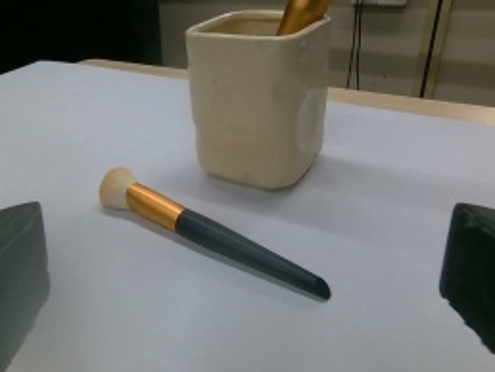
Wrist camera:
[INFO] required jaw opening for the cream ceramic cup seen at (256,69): 9.2 cm
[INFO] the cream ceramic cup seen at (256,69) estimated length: 13.3 cm
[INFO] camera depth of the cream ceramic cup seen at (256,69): 25.1 cm
